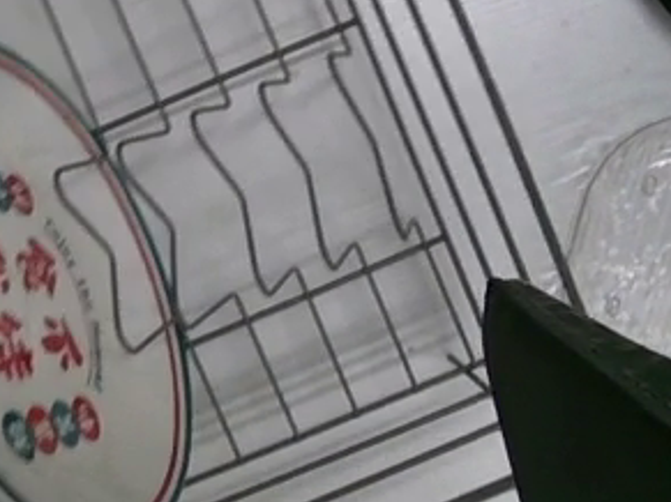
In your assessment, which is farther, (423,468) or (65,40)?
(423,468)

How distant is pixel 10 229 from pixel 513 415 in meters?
0.254

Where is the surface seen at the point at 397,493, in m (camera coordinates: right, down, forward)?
(0.030, 0.120, 0.460)

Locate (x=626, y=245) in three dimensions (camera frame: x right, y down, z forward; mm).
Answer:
(142, -3, 460)

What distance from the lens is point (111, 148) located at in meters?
0.430

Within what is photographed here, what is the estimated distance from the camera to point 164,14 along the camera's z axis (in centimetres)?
42.6

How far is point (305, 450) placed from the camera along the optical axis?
0.452 meters

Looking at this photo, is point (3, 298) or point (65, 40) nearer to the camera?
point (3, 298)

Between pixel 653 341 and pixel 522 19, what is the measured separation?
17.2 centimetres

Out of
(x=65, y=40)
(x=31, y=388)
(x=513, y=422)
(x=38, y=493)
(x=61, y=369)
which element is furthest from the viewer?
(x=65, y=40)

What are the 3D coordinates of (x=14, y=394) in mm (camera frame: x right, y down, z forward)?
(-111, 50, 306)

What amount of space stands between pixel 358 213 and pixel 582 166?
112 mm

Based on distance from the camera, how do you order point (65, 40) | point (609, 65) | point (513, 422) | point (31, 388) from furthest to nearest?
point (609, 65) > point (65, 40) > point (31, 388) > point (513, 422)

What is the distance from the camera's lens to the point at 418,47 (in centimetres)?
44.1

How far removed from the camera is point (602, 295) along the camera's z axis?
0.461m

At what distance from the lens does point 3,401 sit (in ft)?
0.979

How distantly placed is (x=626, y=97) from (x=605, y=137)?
0.022 meters

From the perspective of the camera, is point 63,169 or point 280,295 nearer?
point 63,169

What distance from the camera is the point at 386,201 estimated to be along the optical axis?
17.54 inches

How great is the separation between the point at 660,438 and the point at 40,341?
283mm

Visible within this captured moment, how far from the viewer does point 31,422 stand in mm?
309

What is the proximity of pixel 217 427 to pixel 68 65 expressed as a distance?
0.630ft

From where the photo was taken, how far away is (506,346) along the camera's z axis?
0.143m
